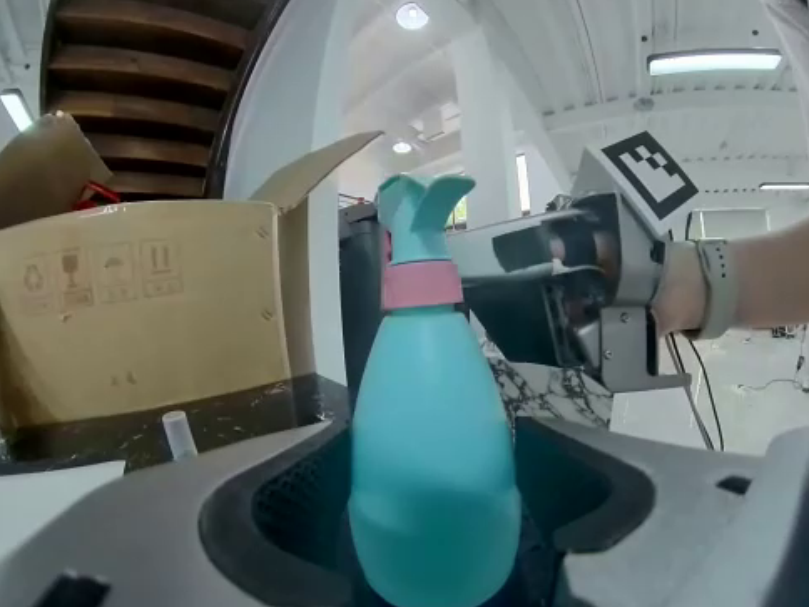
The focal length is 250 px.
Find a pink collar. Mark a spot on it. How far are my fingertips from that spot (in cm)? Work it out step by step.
Where the fingertips would meet: pixel (444, 416), depth ≈ 11.0 cm
Pink collar: pixel (422, 283), depth ≈ 8.0 cm
Ahead = object depth - fingertip depth = 8.0 - 11.0 = -3.0 cm
Right of the fingertips ≈ -1.0 cm
Down from the fingertips ≈ -5.9 cm
Straight-line distance = √(ahead² + right² + down²) = √((-3.0)² + (-1.0)² + (-5.9)²) = 6.7 cm
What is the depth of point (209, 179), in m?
1.359
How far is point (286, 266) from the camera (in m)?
0.713
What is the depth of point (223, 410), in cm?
25.7
